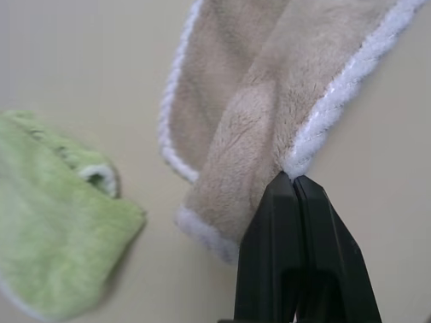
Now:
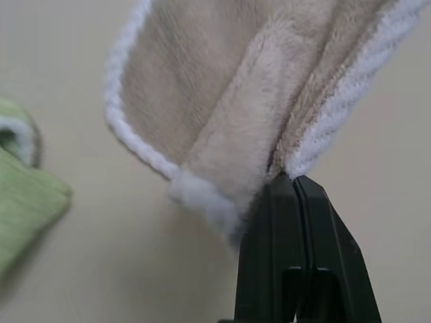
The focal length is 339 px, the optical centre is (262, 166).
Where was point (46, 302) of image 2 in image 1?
[138, 297]
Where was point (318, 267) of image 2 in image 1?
on the gripper
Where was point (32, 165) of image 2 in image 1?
[116, 196]
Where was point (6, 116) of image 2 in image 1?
[94, 164]
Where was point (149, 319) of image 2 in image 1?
[214, 304]
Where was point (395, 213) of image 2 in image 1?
[391, 201]
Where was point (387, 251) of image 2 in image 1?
[389, 233]
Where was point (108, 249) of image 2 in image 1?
[177, 253]
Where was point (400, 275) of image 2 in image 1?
[404, 251]
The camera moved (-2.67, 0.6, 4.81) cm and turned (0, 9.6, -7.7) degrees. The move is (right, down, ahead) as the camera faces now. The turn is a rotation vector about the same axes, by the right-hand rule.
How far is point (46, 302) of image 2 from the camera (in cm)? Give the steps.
Match in image 1: (138, 297)
Lens distortion: small
Corrected for the turn = (138, 297) rotated by (0, -9.6, 7.7) degrees = (50, 285)
Shift in y = 285 - 302 = -17 px
Pixels from centre = 285 - 166 = 119 px
Depth = (focal length · move down - pixels from centre · move ahead) / shift = (339 · 0.6 - 119 · 4.81) / (-17) = (203.4 - 572.39) / (-17) = -368.99 / (-17) = 21.7 cm
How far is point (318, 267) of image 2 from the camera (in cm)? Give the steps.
Match in image 1: it moves with the camera, so can't triangulate
Estimated depth ≈ 7.9 cm
